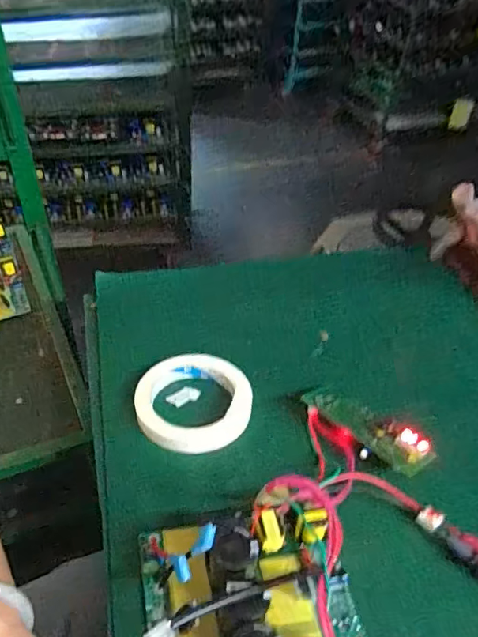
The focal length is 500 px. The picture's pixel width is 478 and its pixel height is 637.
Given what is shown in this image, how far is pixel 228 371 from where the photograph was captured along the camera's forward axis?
45.9 cm

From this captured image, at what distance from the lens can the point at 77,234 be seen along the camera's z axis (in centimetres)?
189.4

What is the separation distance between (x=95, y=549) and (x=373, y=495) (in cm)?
39.0

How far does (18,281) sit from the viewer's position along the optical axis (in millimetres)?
781

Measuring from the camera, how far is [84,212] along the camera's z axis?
1.867 metres

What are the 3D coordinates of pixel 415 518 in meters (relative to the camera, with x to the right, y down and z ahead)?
(0.126, 0.154, 0.365)

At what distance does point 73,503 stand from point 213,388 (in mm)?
307

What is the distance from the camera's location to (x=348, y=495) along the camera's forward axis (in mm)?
370

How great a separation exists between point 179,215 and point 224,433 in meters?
1.561

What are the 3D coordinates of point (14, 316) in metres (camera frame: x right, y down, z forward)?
(-0.347, 0.007, 0.733)

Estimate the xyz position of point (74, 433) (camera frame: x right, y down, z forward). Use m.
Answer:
(-0.197, 0.141, 0.546)

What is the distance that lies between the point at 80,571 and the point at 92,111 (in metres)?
1.508

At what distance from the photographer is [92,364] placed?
58.4 cm

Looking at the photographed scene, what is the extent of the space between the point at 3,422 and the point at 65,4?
1573mm

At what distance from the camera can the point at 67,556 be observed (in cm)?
56.4

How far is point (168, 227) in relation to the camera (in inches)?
76.03

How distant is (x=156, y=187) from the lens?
1856 mm
